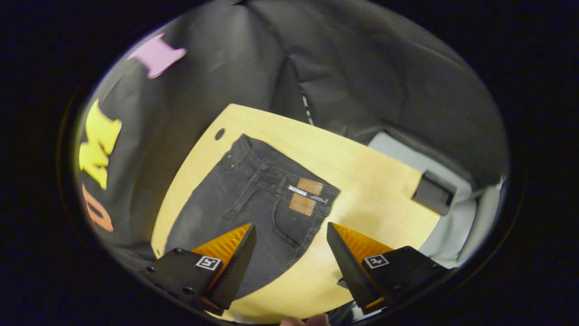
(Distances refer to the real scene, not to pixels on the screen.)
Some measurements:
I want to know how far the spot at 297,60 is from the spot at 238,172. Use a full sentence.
The Euclidean distance from the spot at 297,60 to the spot at 238,172 measures 69.8 centimeters.
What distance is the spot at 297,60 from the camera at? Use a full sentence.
From the lens, the spot at 297,60 is about 55.7 centimeters away.
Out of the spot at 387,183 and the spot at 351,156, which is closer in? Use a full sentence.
In the comparison between the spot at 387,183 and the spot at 351,156, the closer to the camera is the spot at 387,183.
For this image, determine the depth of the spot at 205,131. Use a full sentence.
In camera coordinates, the spot at 205,131 has a depth of 51.7 centimeters.
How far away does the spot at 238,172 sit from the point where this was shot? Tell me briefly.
The camera depth at the spot at 238,172 is 29.3 centimeters.
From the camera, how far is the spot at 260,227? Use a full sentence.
The distance from the camera to the spot at 260,227 is 22.2 centimeters.
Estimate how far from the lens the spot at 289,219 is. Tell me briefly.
The depth of the spot at 289,219 is 21.1 centimeters.
